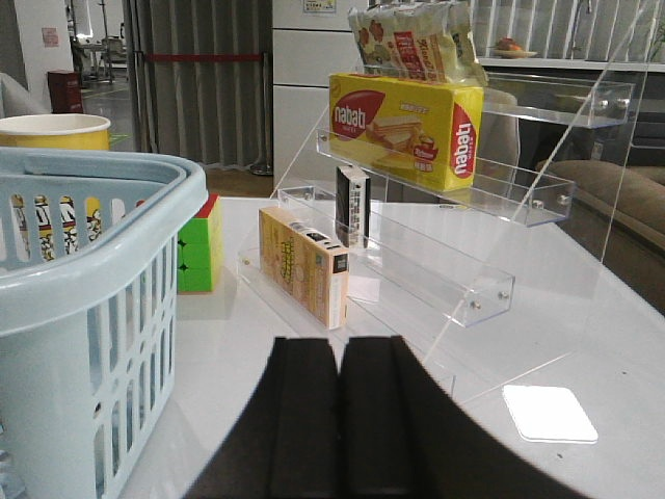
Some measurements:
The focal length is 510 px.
Question: the depth at the spot at pixel (461, 468)? Round it. Reply in plain English.
Answer: The camera's distance to the spot at pixel (461, 468) comes out to 7cm.

Question: Distance of the spot at pixel (34, 327) from the lens? Round it. Reply in plain English.
Answer: The distance from the camera to the spot at pixel (34, 327) is 19cm.

Question: Is the spot at pixel (427, 23) at less than 110cm from the camera? Yes or no?
Answer: yes

Question: From this vantage point, how far off is the spot at pixel (151, 383)? Round it. Reply in plain English.
Answer: The estimated depth of the spot at pixel (151, 383) from the camera is 35cm.

